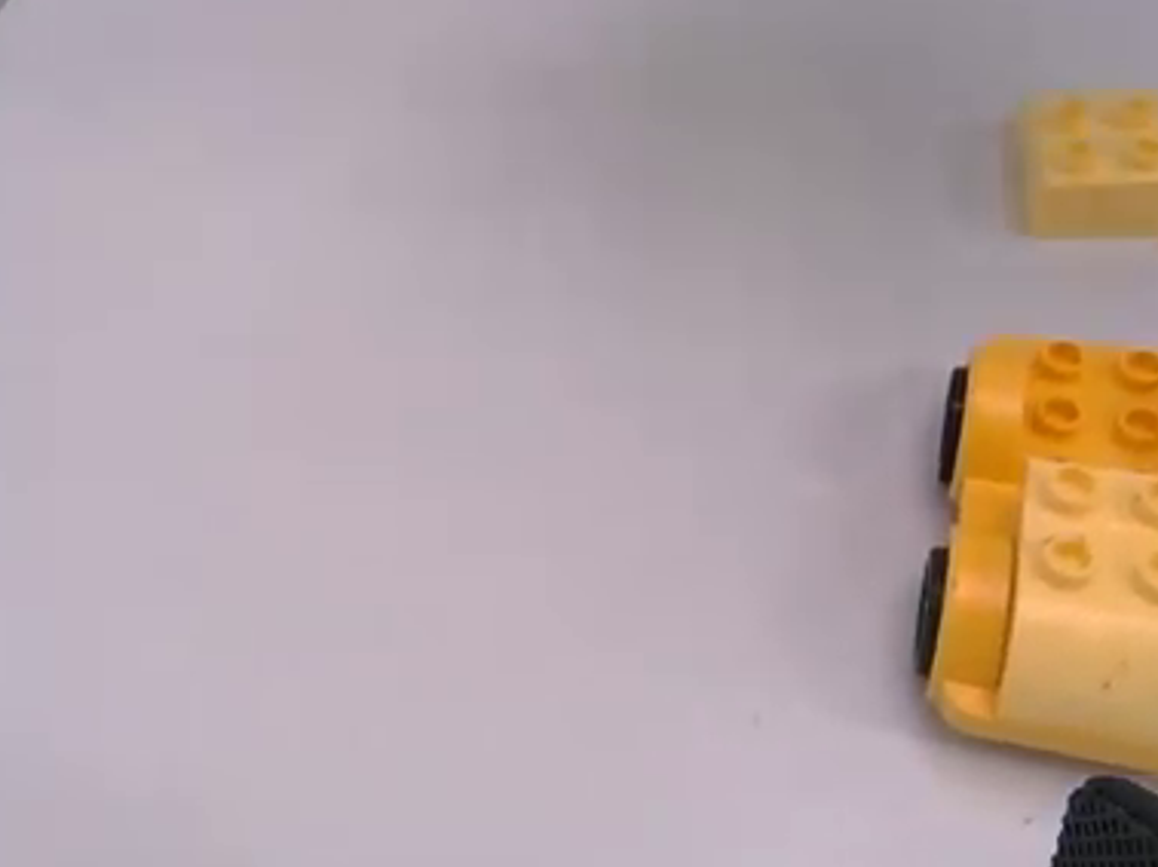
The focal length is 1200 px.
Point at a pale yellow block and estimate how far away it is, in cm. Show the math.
Pixel: (1110, 574)
Opposite edges: (1098, 743), (1128, 472)
Size in the image = sqrt((1128 - 1098)^2 + (743 - 472)^2) = 273 px
Actual size ≈ 5.1 cm
Distance from the camera = focal length * actual size / size in the image = 1200 * 5.1 / 273 = 22.4 cm
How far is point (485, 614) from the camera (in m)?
0.28
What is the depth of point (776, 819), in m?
0.24
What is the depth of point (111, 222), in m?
0.39
